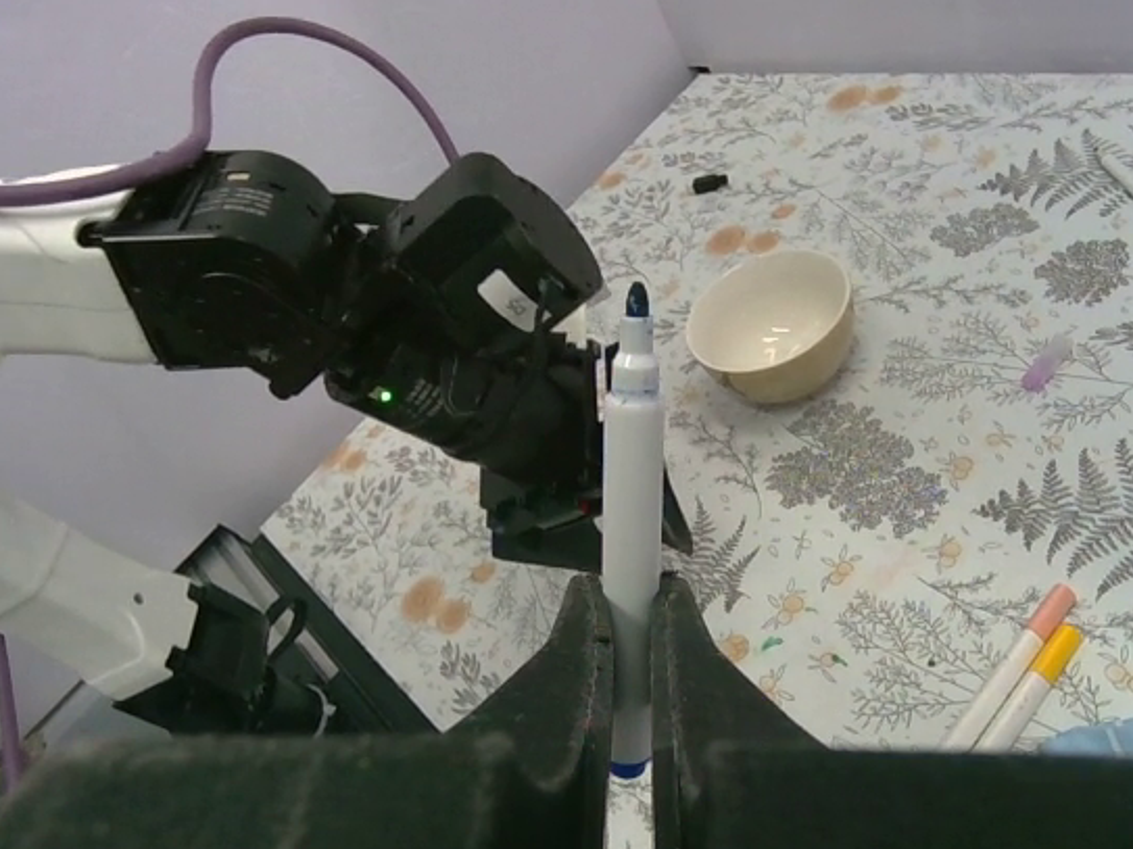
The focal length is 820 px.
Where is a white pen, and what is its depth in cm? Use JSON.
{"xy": [1017, 712], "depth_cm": 38.9}
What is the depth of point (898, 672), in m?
0.433
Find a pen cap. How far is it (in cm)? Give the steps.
Pixel: (1065, 641)
Edges: (1042, 675), (1073, 628)
Size in the image = √((1073 − 1042)² + (675 − 628)²) = 56 px
Actual size ≈ 2.8 cm
Distance = focal length × actual size / size in the image = 820 × 2.8 / 56 = 41.0 cm
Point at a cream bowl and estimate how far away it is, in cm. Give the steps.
Pixel: (773, 326)
Edges: (720, 382), (837, 266)
Size in the image = √((837 − 720)² + (382 − 266)²) = 165 px
Actual size ≈ 11.6 cm
Distance = focal length × actual size / size in the image = 820 × 11.6 / 165 = 57.6 cm
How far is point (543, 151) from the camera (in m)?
0.895
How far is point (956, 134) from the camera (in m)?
0.676
